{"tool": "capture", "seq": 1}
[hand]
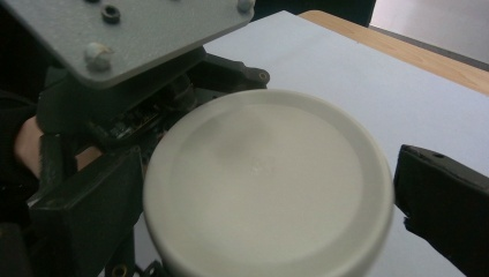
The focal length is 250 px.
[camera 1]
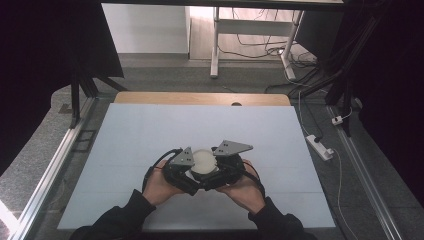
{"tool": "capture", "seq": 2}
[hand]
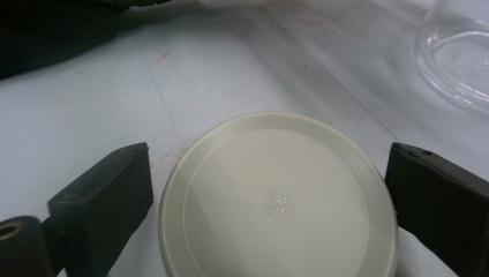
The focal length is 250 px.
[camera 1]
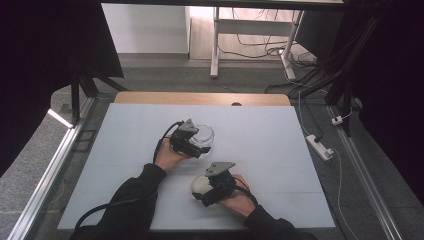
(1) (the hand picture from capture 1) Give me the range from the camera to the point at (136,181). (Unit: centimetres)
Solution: 8 centimetres
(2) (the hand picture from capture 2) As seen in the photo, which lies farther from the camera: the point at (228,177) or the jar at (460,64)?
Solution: The jar at (460,64)
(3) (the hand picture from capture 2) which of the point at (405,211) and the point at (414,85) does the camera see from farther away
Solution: The point at (414,85)
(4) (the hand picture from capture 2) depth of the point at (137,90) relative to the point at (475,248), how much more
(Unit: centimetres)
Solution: 9 centimetres
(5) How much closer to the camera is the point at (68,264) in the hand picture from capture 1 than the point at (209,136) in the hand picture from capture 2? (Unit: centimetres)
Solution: 4 centimetres
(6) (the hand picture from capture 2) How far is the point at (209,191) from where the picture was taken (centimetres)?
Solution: 9 centimetres
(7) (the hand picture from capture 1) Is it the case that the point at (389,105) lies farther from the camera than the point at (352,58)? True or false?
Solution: False
